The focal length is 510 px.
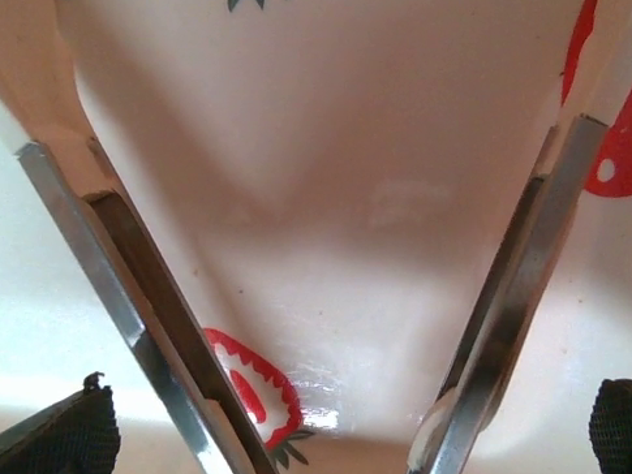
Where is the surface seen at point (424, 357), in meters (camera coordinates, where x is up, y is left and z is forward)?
(-0.032, -0.029, 0.132)

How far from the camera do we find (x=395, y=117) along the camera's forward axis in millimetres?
121

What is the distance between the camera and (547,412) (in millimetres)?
136

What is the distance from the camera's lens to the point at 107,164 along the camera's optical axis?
0.10 meters

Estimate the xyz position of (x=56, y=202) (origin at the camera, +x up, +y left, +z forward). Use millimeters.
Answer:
(6, 45, 91)

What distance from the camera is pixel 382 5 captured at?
116mm

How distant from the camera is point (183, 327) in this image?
0.10 m

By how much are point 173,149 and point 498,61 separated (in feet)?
0.26

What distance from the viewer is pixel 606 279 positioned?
0.422 feet

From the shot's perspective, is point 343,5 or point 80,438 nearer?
point 80,438

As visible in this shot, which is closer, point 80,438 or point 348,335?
point 80,438

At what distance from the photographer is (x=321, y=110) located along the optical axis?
12.0 cm

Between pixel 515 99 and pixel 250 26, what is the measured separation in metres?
0.07

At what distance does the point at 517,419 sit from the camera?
137mm

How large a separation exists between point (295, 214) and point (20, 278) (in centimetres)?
6.9

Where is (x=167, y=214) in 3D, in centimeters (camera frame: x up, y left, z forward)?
(0.5, 3.6, 12.5)

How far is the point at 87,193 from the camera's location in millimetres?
95

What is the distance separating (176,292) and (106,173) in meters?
0.03

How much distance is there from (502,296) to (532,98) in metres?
0.06

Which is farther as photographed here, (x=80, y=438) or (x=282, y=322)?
(x=282, y=322)

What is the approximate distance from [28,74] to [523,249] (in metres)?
0.10
